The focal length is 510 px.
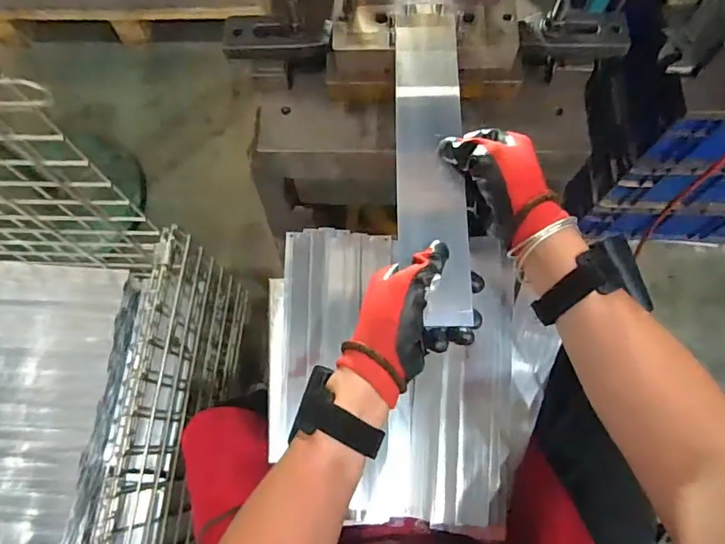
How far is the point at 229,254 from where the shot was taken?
128.6cm

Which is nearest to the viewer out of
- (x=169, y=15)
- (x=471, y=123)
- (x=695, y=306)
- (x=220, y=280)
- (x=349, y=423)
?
(x=349, y=423)

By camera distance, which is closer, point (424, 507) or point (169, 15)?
point (424, 507)

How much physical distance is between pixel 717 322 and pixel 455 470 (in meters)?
1.002

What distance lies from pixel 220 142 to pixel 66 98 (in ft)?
1.555

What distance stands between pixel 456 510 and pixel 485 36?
1.644 feet

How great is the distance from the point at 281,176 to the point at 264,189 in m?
0.038

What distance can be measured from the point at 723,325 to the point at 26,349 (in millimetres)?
1538

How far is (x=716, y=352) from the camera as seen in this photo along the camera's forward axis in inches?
47.78

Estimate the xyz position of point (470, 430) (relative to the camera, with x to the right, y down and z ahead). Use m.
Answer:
(0.120, 0.176, 0.564)

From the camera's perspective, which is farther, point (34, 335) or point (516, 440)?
point (34, 335)

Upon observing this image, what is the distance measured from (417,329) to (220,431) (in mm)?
356

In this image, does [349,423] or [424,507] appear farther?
[424,507]

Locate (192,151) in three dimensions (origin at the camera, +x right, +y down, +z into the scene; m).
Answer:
(-0.456, -0.323, 1.365)

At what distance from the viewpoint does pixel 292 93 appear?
1.870ft

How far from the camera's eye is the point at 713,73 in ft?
2.347

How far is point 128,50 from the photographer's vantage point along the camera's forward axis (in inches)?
54.86

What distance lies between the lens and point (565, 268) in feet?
1.282

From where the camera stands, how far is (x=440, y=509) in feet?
1.792

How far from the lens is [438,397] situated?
0.588m

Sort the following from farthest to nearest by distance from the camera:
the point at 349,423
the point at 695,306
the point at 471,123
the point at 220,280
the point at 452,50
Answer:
1. the point at 695,306
2. the point at 220,280
3. the point at 471,123
4. the point at 452,50
5. the point at 349,423

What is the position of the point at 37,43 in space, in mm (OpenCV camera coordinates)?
(-886, -622, 1385)

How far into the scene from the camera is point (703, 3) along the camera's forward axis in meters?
0.831
